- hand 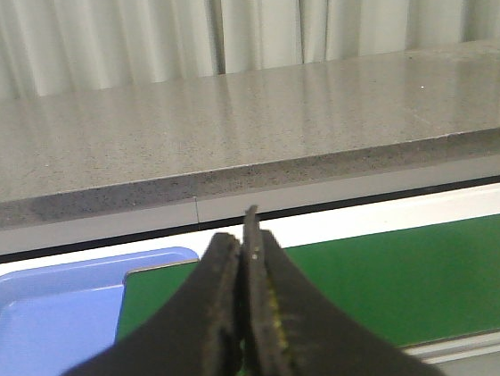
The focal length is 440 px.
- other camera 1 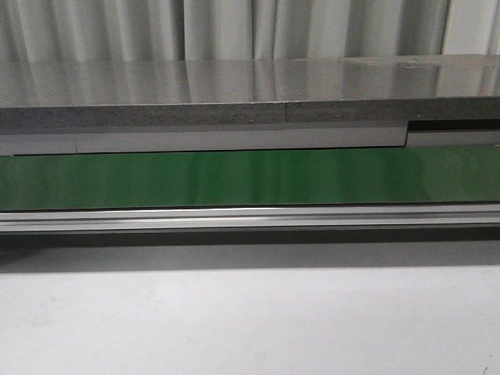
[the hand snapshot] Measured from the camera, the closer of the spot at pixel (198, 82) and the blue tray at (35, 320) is the blue tray at (35, 320).
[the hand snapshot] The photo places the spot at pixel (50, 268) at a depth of 22 inches.
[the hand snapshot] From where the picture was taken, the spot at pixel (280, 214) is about 26 inches away.
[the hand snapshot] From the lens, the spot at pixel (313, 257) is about 18 inches away.
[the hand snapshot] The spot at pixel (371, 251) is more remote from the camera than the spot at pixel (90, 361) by 16 inches.
